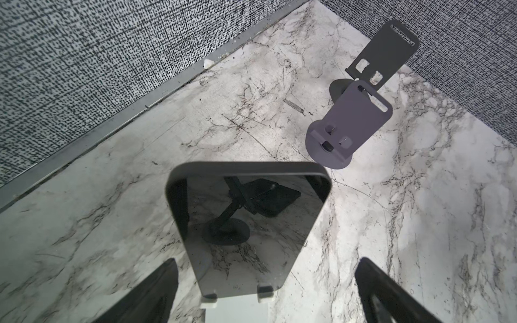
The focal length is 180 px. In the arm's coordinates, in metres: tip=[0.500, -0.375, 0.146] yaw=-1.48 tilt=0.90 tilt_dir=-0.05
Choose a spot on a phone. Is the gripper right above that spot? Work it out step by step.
Phone: at (248, 223)
Where the gripper would land: (256, 266)
Error right in the image ≈ -0.010 m
Error up in the image ≈ 0.020 m
Image right, in the arm's axes = (cos(yaw), sin(yaw)) = (cos(-1.48), sin(-1.48)) = (0.091, -0.996)
Image up, in the arm's axes = (-sin(yaw), cos(yaw)) = (0.996, 0.091)
Move = error right × image right + error up × image up = -0.010 × (0.091, -0.996) + 0.020 × (0.996, 0.091) = (0.019, 0.012) m
Target = tip + move = (0.500, -0.375) + (0.019, 0.012) = (0.519, -0.363) m
Length of the move = √(0.019² + 0.012²) = 0.022 m
Lined up (within 0.02 m)? 0.022 ≥ 0.02, so no
